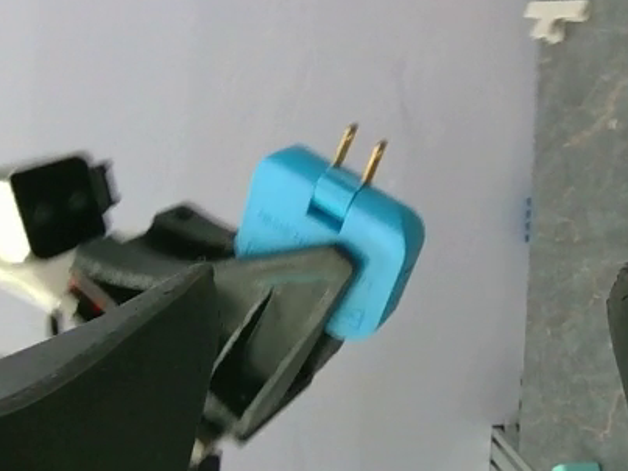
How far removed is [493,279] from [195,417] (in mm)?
770

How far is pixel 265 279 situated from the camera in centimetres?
25.0

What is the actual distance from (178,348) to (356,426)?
2.549 ft

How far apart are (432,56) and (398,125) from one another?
3.83 inches

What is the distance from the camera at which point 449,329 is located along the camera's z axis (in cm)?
86.7

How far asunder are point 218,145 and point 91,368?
2.419 feet

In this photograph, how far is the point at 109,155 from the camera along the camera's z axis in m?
0.812

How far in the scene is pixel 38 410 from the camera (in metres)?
0.085

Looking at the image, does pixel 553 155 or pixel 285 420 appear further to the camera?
pixel 285 420

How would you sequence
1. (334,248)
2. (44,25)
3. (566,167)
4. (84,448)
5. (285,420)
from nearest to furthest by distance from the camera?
(84,448) < (334,248) < (566,167) < (44,25) < (285,420)

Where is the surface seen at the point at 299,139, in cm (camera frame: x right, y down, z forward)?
(-1.4, -11.7, 82.6)

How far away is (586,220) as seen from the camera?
0.629 meters

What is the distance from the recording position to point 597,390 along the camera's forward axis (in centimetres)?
60.1

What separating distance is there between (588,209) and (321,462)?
470 mm

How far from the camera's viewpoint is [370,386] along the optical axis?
2.841 feet

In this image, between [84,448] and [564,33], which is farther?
[564,33]

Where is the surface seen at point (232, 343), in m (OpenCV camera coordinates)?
(-0.029, 0.040, 0.262)

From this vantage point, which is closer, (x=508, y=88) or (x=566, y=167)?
(x=566, y=167)

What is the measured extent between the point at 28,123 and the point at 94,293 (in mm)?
584

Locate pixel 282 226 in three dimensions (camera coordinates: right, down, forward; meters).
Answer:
(-0.010, -0.003, 0.248)

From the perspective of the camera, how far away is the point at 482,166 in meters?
0.847

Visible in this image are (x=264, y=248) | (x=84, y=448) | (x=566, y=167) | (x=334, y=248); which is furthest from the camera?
(x=566, y=167)

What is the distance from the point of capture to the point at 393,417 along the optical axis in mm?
873
